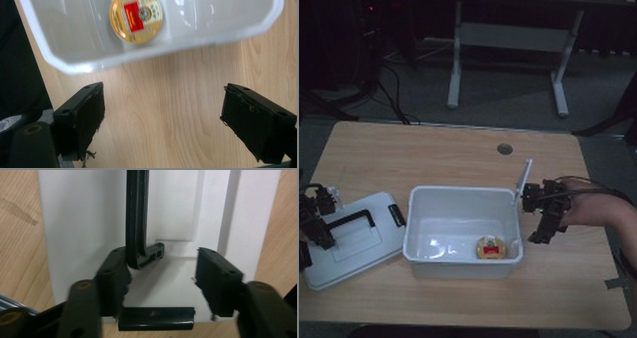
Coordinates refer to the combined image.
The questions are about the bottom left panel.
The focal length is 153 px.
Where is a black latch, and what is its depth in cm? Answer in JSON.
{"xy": [156, 318], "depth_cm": 13.2}
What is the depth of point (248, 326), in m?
0.06
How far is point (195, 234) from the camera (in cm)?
12.5
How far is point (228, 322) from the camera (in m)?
0.17
